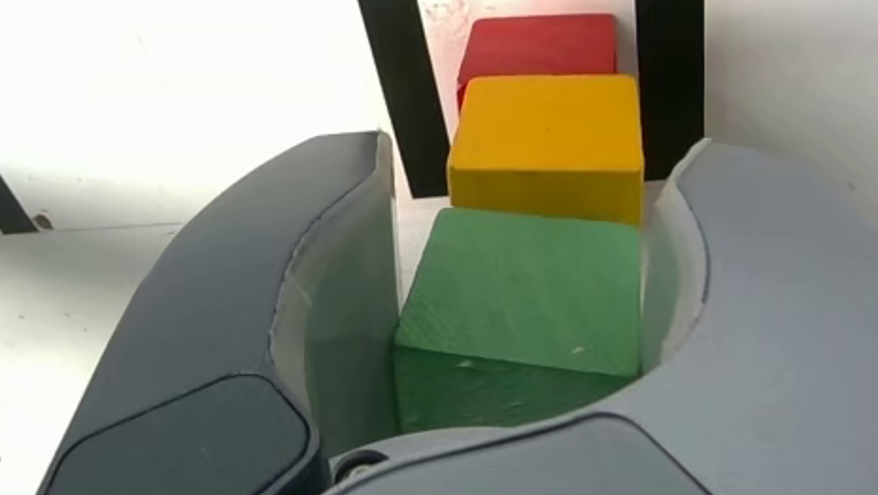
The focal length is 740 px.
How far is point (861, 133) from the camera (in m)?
0.216
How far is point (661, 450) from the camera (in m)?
0.059
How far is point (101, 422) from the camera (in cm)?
7.2
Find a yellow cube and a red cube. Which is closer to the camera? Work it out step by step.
Yellow cube: pixel (542, 144), depth ~ 15.8 cm
Red cube: pixel (559, 44), depth ~ 19.9 cm
Comparison: 15.8 < 19.9
Closer to the camera: yellow cube
